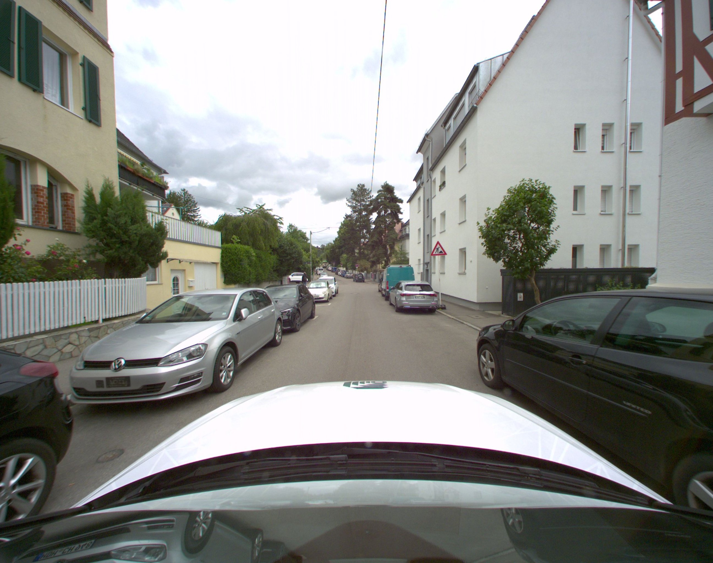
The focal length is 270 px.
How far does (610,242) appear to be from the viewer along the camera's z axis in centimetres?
1242

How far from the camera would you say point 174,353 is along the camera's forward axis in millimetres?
3411

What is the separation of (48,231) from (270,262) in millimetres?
13585

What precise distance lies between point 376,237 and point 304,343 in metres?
41.5

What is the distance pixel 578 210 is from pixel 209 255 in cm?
1850

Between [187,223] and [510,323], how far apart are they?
1386 centimetres

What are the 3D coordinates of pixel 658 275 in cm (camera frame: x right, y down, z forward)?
(568, -9, 510)

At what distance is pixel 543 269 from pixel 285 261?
2000 cm

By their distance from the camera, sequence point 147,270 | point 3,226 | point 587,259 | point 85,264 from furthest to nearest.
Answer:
point 587,259 > point 147,270 > point 85,264 > point 3,226

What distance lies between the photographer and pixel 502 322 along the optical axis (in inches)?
134

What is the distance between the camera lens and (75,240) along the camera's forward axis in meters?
7.17

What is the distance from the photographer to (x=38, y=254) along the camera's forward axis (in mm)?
6336

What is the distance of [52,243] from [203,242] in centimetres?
723

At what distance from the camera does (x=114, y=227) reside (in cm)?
686

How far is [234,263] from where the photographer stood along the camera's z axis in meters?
15.5

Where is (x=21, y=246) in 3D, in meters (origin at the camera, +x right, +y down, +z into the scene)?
(-6.55, -0.64, 5.13)

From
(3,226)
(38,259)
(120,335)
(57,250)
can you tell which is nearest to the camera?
(120,335)

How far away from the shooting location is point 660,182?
508 centimetres

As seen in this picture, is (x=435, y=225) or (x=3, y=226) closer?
(x=3, y=226)

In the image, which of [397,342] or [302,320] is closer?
[397,342]

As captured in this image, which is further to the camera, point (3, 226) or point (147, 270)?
point (147, 270)

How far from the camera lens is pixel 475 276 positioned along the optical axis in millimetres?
12644

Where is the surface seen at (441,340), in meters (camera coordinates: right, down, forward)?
(2.03, 1.52, 6.81)
